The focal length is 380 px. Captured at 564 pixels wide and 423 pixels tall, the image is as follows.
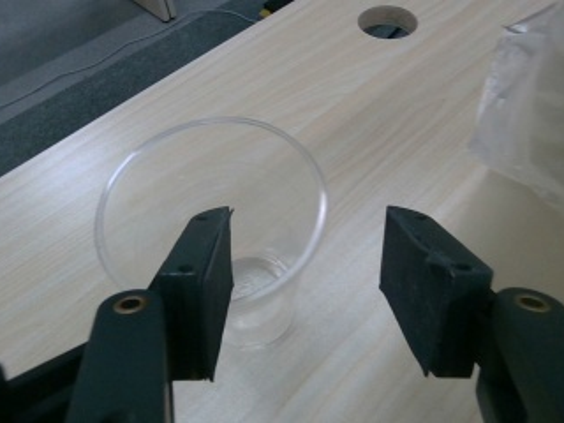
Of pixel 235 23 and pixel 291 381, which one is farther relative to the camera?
pixel 235 23

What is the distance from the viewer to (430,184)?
9.06 inches

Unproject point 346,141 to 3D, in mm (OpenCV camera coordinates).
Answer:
(42, -46, 252)

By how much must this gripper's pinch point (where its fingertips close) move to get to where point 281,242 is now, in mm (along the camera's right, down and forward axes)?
(-10, 10, 101)

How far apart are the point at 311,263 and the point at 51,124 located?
4.290 feet

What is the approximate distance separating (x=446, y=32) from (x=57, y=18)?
1.774 m

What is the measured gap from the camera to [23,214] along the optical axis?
236 mm

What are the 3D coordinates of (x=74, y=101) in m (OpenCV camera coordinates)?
(-0.700, -0.373, 1.283)

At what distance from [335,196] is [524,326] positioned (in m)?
0.169

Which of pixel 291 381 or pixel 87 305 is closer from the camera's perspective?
pixel 291 381

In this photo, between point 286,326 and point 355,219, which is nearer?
point 286,326

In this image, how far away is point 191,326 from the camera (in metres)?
0.074

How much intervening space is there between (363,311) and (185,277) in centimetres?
13.7

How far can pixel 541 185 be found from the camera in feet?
0.307

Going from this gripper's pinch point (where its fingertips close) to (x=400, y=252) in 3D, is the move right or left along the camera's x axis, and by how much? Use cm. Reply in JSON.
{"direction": "right", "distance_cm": 2.0}

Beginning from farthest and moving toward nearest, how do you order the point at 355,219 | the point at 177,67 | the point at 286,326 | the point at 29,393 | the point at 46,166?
the point at 177,67
the point at 46,166
the point at 355,219
the point at 286,326
the point at 29,393

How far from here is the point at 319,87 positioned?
0.283 meters

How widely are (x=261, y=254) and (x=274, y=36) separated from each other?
0.204m

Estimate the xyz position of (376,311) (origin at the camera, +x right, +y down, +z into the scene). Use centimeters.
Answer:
(4.7, 5.0, 19.1)

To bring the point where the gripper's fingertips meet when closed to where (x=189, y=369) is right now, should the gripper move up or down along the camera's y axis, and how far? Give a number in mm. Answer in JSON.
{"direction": "down", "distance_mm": 24}

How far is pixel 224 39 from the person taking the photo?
4.664 feet

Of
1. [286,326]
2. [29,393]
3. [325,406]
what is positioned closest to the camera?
[29,393]

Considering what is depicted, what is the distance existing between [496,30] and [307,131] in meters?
0.187

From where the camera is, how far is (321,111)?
26.9 centimetres

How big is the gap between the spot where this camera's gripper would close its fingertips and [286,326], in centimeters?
9.0

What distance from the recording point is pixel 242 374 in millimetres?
178

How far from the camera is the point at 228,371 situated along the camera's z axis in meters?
0.179
